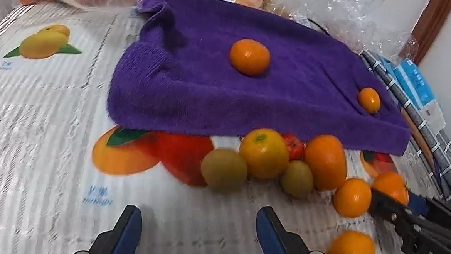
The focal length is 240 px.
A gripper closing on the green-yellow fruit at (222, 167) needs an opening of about 0.028 m.
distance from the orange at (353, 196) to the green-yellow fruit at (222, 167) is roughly 0.102 m
